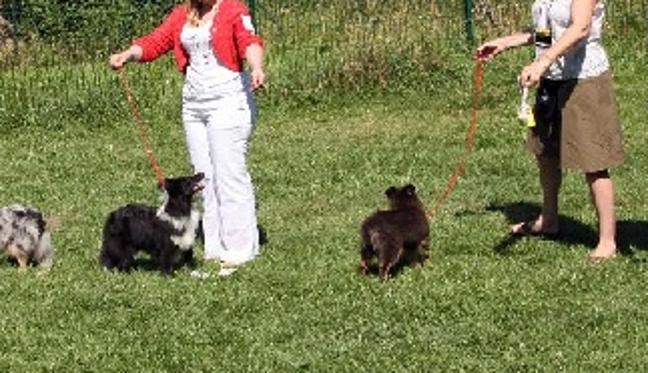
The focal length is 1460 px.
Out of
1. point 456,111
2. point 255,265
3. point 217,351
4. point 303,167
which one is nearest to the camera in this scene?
point 217,351

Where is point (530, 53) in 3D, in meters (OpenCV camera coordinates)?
(2.22, -1.43, 15.65)

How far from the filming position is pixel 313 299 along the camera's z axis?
7348 millimetres

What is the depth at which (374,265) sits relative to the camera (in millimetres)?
8057

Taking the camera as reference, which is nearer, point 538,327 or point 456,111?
point 538,327

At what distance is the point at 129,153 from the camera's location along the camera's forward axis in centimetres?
1298

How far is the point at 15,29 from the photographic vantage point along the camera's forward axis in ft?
51.1

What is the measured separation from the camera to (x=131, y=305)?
7350 mm

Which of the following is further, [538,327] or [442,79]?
[442,79]

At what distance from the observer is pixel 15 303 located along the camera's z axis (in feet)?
24.5

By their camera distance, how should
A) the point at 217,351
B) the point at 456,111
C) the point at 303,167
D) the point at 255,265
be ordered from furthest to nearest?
the point at 456,111 > the point at 303,167 > the point at 255,265 > the point at 217,351

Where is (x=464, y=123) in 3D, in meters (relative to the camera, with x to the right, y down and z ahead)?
(1.28, -0.58, 13.32)

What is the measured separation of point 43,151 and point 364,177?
358 cm

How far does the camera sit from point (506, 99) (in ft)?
46.0

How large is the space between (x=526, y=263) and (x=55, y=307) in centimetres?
254

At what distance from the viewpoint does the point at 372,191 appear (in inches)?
420

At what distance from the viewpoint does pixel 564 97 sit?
8.09 meters

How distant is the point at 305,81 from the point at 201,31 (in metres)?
7.07

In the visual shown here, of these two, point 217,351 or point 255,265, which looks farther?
point 255,265

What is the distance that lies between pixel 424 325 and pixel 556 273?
120 cm

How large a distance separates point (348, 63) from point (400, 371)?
9.21 m

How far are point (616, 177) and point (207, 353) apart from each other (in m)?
4.96

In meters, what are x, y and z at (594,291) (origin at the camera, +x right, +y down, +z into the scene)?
(1.34, 0.52, 7.31)
